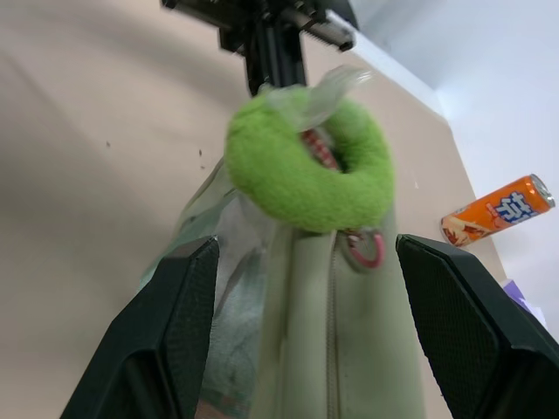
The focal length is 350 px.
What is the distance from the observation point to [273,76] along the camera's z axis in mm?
167

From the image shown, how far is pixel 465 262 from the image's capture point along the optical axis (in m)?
0.08

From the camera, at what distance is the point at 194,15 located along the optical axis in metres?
0.17

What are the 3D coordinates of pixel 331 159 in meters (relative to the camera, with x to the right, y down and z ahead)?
(0.019, -0.017, 0.117)

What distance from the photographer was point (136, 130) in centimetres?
29.9

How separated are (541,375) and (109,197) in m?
0.26

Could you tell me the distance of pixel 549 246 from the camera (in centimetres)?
56.0

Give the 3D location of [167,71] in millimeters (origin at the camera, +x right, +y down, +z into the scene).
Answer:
(-110, -143, 353)

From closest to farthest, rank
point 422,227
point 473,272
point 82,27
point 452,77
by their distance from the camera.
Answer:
point 473,272, point 82,27, point 422,227, point 452,77

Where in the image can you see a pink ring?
[365, 249]

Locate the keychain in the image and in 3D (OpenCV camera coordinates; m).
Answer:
(306, 169), at (0.010, -0.012, 0.106)

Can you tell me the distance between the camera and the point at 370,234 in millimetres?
118

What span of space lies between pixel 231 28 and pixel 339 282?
14.6cm

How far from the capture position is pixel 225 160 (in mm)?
107

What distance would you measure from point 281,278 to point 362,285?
2.7cm

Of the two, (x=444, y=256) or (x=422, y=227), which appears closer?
(x=444, y=256)

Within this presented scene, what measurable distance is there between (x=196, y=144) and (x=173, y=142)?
0.90 inches

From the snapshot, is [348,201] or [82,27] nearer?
[348,201]

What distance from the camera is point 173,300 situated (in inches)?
2.66
